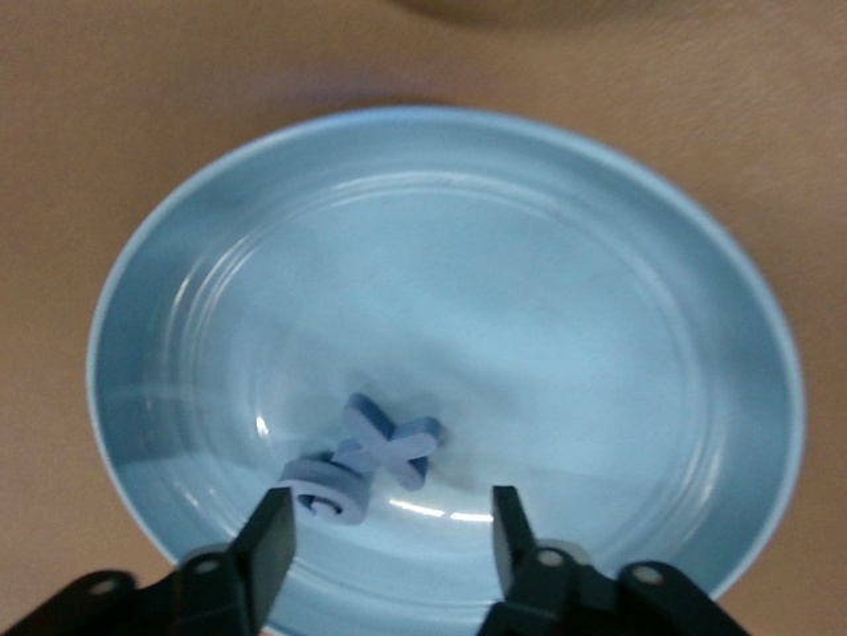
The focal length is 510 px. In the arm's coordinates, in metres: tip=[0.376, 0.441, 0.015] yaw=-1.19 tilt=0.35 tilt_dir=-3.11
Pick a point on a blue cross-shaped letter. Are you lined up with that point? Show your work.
Blue cross-shaped letter: at (401, 447)
Spot straight below the gripper: (399, 478)
Error right in the image ≈ 0.002 m
Error up in the image ≈ 0.019 m
Image right, in the arm's axes = (cos(yaw), sin(yaw)) = (cos(-1.19), sin(-1.19)) = (0.372, -0.928)
Image up, in the arm's axes = (-sin(yaw), cos(yaw)) = (0.928, 0.372)
Move = error right * image right + error up * image up = 0.002 * (0.372, -0.928) + 0.019 * (0.928, 0.372) = (0.018, 0.005) m
New position = tip + move = (0.376, 0.441) + (0.018, 0.005) = (0.394, 0.446) m
Distance to move = sqrt(0.018^2 + 0.005^2) = 0.019 m
Lined up (within 0.02 m)? 0.019 < 0.02, so yes
